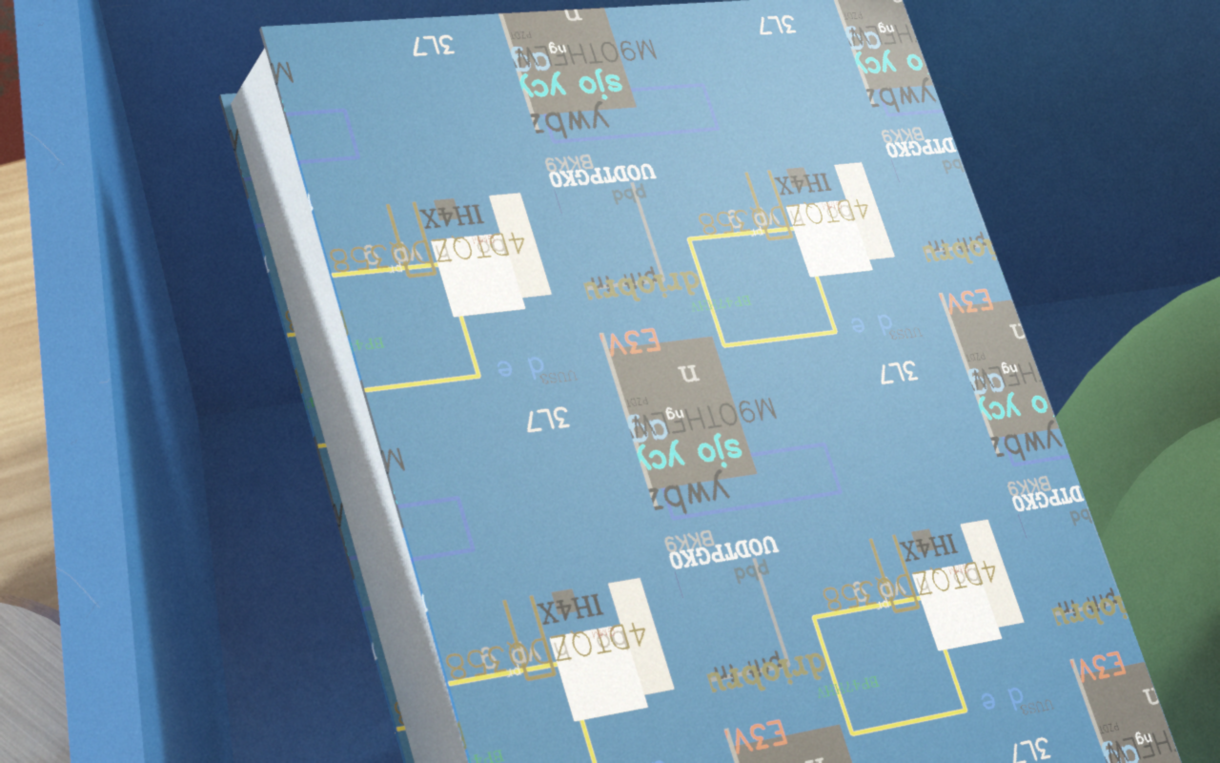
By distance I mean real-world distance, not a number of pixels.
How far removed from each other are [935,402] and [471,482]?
97 millimetres

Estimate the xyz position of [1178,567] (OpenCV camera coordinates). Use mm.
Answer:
(117, 38, 580)

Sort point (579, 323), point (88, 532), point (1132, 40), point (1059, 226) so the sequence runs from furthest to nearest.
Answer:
point (1059, 226), point (1132, 40), point (579, 323), point (88, 532)

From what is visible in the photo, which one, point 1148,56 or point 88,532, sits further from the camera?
point 1148,56

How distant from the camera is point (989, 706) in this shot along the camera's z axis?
496 millimetres

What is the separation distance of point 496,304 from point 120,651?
0.092 m

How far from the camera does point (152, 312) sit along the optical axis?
0.593 meters

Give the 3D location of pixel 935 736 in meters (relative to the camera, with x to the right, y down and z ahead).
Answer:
(0.056, 0.062, 0.489)

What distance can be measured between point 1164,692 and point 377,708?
19.3cm

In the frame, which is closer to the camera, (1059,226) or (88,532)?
(88,532)

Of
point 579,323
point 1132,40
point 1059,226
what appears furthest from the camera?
point 1059,226

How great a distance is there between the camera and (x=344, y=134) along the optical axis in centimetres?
49.0

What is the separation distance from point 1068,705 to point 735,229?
4.13 inches

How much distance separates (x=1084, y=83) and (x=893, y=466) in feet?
0.542

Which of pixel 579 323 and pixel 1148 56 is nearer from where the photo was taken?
pixel 579 323

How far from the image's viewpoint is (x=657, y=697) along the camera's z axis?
469mm

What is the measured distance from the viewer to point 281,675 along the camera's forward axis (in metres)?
0.676

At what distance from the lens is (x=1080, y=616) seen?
513mm

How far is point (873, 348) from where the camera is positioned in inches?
20.41

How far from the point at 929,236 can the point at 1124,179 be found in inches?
6.31

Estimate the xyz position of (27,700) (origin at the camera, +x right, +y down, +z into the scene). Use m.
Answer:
(-0.132, 0.072, 0.637)

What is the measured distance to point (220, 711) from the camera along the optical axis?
0.642 metres

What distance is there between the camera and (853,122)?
0.539 meters
